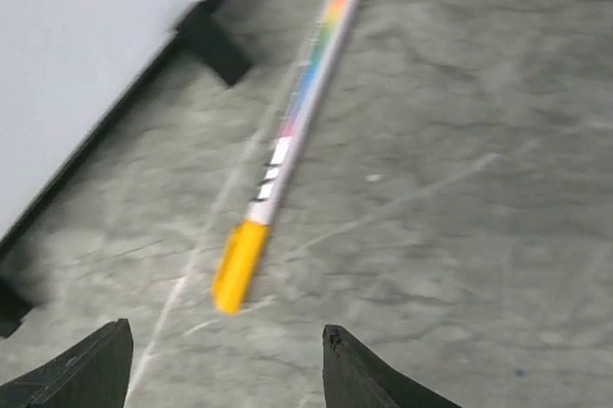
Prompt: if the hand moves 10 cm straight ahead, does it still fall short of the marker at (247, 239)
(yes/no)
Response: no

